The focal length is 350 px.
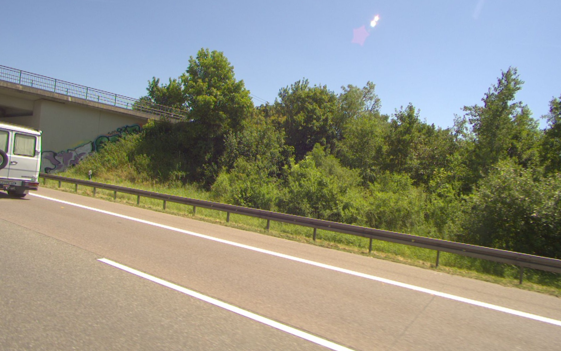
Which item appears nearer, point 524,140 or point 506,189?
point 506,189

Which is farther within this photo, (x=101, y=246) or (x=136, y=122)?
(x=136, y=122)

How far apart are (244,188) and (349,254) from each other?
9285 millimetres

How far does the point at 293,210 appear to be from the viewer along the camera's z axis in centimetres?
1680

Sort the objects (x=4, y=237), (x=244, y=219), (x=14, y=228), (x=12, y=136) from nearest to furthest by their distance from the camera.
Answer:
(x=4, y=237), (x=14, y=228), (x=12, y=136), (x=244, y=219)

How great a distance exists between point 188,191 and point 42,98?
1571 cm

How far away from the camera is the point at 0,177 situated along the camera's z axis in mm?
11561

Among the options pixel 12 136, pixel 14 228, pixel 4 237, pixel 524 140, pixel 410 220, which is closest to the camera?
pixel 4 237

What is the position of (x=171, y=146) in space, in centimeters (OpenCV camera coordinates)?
(-962, -248, 3074)

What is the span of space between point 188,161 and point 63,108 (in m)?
12.0

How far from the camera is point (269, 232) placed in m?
13.5

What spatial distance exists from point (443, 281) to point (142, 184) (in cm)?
2389

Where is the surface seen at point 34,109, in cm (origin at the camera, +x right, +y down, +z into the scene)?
(-2137, -551, 3037)

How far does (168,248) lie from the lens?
7539mm

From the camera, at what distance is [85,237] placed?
7.56m

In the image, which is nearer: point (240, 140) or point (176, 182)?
point (176, 182)

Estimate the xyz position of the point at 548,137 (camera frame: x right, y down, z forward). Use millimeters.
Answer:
(15262, -2041, 20013)

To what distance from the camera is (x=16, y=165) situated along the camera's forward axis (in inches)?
462

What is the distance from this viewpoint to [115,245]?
7243 millimetres

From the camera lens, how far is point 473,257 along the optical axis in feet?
30.1

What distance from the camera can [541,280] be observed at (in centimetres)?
1006

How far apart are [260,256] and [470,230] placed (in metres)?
8.41

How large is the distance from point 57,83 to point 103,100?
4.88 meters
